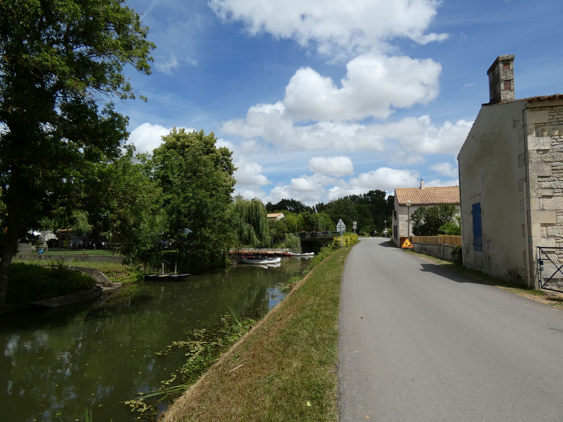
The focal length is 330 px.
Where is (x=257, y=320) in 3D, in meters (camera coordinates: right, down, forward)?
(-0.84, 3.79, 11.55)

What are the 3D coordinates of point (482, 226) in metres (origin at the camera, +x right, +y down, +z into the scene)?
(8.20, 0.65, 13.57)

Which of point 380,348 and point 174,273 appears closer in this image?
point 380,348

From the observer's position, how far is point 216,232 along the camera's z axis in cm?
2627

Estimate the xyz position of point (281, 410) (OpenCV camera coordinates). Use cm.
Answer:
(0, 215, 358)

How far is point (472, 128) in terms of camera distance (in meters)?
15.3

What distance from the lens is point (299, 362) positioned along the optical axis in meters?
4.76

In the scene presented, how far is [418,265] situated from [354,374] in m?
14.0

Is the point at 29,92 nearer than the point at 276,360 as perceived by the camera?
No

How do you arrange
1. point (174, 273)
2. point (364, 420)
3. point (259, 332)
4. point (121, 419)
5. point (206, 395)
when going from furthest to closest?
point (174, 273) → point (259, 332) → point (121, 419) → point (206, 395) → point (364, 420)

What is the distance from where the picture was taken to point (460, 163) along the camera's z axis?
17344 mm

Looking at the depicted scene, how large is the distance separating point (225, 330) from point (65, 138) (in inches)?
346

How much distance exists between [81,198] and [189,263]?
16.5 meters

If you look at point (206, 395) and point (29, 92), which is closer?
point (206, 395)

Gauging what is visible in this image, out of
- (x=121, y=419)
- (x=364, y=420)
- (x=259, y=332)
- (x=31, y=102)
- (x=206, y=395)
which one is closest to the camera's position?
(x=364, y=420)

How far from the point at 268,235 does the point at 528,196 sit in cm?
2961

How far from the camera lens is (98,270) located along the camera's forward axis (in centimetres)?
1886

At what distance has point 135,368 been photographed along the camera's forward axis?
26.1ft

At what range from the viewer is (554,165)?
9844 millimetres

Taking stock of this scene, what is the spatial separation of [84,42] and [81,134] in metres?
3.27

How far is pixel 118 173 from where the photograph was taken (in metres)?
11.6

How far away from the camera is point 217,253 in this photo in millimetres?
29078

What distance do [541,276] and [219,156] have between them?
96.7ft
